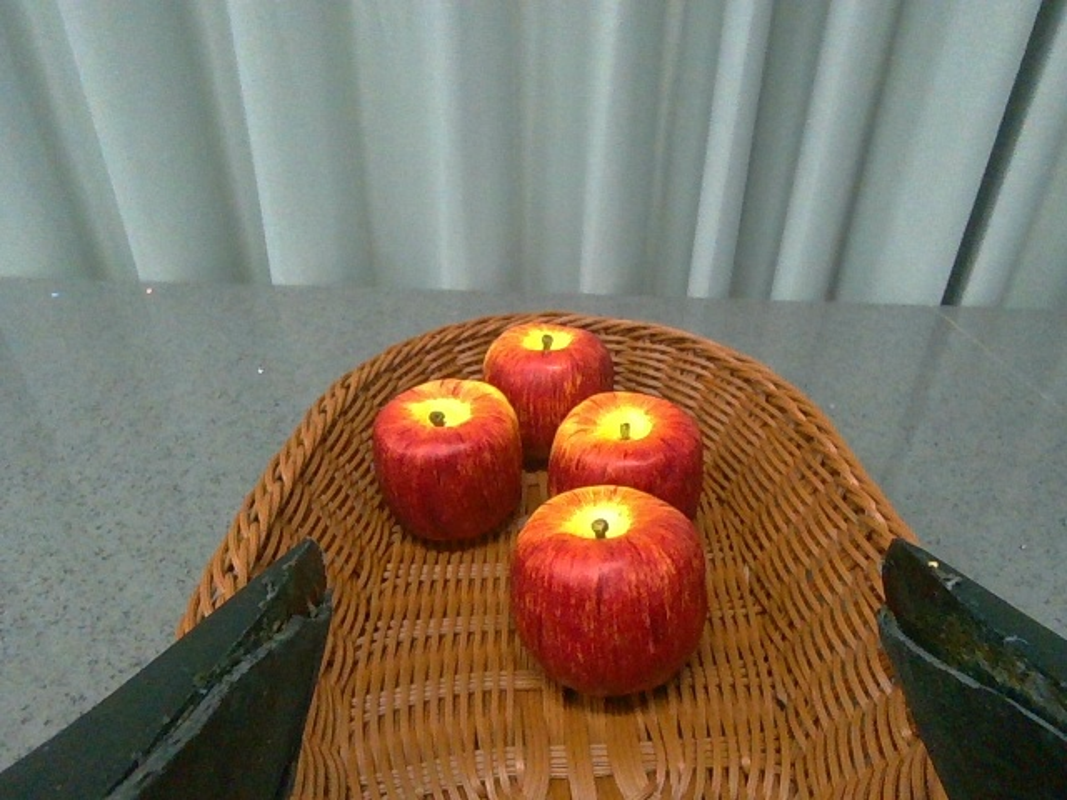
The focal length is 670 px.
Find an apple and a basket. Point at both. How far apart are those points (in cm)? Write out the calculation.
Apple: pixel (609, 584), depth ≈ 21.2 cm
Basket: pixel (430, 707), depth ≈ 23.8 cm
Gap in the image plane ≈ 8.0 cm
Depth gap = 23.8 - 21.2 = 2.6 cm
Straight-line distance = √(gap in the image plane² + depth gap²) = √(8.0² + 2.6²) = 8.4 cm
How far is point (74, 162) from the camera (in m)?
0.632
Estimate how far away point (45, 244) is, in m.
0.648
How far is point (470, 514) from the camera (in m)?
0.289
